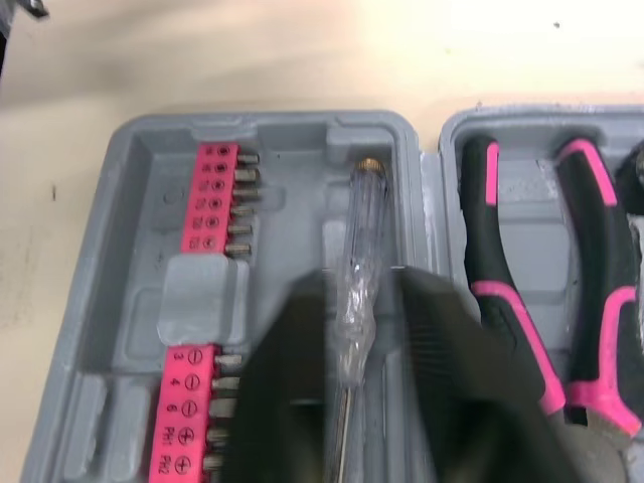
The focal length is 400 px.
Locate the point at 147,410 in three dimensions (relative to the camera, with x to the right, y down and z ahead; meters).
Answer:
(-0.056, 0.053, 0.123)

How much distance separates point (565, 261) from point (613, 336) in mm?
34

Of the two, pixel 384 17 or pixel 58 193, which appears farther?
pixel 384 17

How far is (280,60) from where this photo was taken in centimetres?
20.9

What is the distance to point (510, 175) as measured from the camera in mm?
162

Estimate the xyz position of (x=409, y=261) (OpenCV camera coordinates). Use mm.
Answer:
(29, 7, 135)

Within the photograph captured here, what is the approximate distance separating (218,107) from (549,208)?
159mm

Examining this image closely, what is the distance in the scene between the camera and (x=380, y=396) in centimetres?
12.7

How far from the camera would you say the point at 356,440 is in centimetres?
12.3

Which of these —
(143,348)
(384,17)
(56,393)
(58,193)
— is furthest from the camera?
(384,17)

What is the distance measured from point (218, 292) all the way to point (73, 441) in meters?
0.061

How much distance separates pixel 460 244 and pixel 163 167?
12.8cm

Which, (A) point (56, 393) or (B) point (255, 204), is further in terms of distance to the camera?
(B) point (255, 204)

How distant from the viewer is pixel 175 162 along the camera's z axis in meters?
0.175

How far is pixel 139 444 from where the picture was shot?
118 mm

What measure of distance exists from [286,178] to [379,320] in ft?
0.234

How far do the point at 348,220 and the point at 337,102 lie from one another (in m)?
0.076

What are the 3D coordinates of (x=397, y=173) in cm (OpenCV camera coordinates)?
(2.8, -2.6, 15.0)

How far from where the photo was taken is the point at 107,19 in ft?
0.744

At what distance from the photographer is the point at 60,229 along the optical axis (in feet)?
0.577

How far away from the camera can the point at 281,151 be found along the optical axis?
0.170 m

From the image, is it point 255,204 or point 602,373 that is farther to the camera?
point 255,204

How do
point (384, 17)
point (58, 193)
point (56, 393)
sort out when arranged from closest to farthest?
1. point (56, 393)
2. point (58, 193)
3. point (384, 17)
